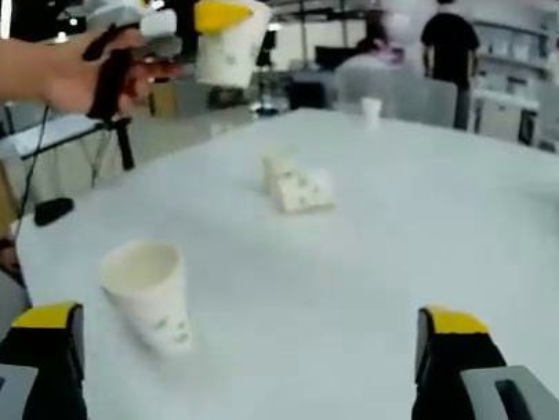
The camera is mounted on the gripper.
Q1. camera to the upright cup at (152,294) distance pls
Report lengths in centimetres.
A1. 20 centimeters

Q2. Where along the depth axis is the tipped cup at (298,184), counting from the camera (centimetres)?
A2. 45 centimeters

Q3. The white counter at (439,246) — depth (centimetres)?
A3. 37 centimeters

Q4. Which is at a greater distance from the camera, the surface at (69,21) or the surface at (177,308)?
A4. the surface at (69,21)

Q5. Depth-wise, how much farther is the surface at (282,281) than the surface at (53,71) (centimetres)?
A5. 15 centimeters

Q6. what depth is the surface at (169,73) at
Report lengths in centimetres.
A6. 28 centimeters

